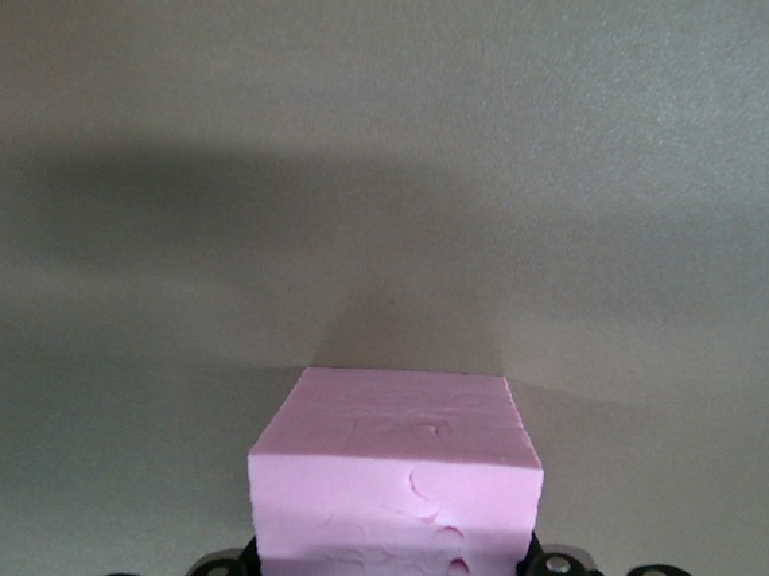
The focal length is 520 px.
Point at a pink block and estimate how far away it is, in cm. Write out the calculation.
Position in the image: (396, 481)
Endpoints: (253, 507), (536, 507)
Size in the image = 536 − 253 = 283 px
Real size ≈ 6.0 cm
Depth = focal length × real size / size in the image = 520 × 6.0 / 283 = 11.0 cm
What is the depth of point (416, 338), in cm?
16.2
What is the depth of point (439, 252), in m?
0.154
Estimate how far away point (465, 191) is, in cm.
14.9
